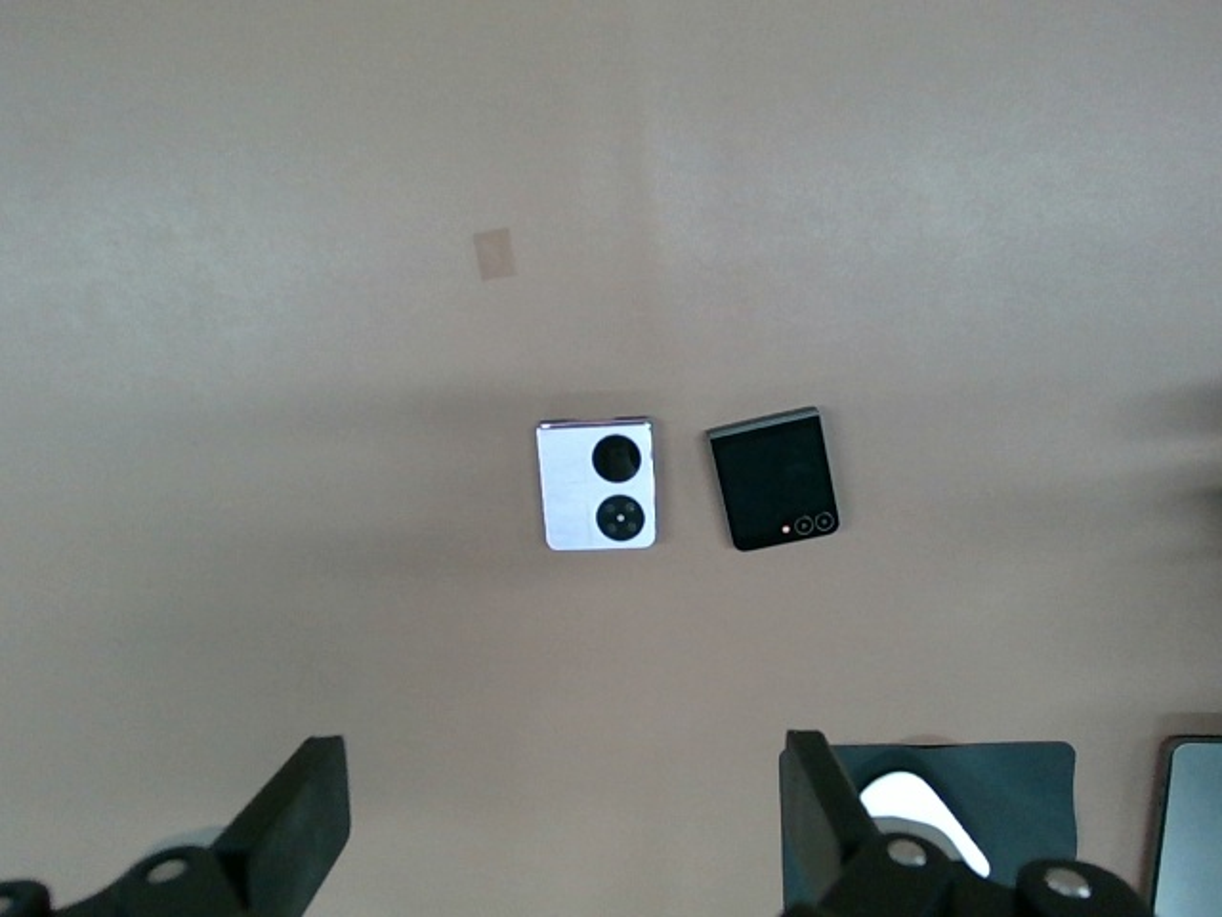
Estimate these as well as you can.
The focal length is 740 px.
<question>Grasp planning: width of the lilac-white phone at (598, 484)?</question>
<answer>7.5 cm</answer>
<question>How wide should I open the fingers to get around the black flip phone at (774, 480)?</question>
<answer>7.0 cm</answer>
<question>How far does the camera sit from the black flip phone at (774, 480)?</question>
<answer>47.4 cm</answer>
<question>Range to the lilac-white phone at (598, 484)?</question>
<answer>48.3 cm</answer>
